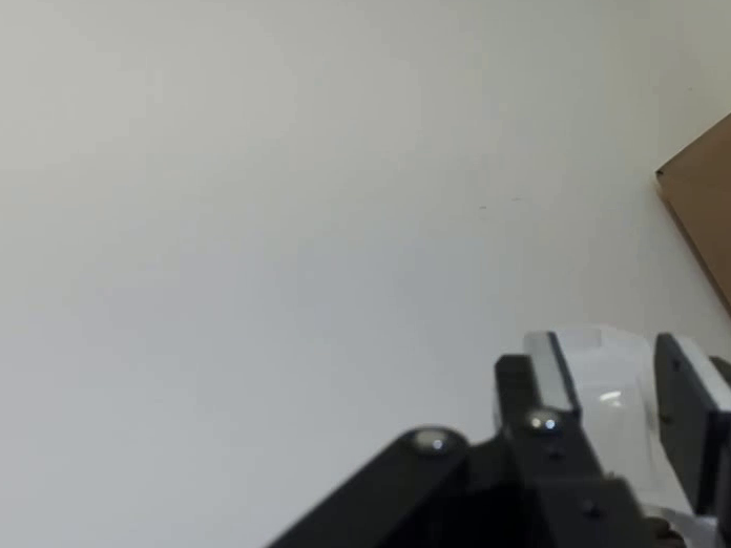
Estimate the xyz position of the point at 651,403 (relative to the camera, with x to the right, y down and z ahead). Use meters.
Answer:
(0.068, 0.031, 0.176)

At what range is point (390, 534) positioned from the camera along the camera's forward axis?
3.84 inches

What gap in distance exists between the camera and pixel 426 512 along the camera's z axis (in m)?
0.106

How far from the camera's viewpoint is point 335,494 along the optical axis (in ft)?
0.349

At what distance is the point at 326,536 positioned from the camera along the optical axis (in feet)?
0.319

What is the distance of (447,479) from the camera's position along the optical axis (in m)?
0.110

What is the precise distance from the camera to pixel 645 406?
176 mm

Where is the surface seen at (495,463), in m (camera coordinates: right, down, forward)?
(0.021, 0.031, 0.122)

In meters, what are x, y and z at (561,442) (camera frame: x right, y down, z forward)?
(0.031, 0.026, 0.118)

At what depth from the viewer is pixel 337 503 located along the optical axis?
104 millimetres

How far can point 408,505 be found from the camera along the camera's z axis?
0.337ft

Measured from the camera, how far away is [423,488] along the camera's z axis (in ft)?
0.349
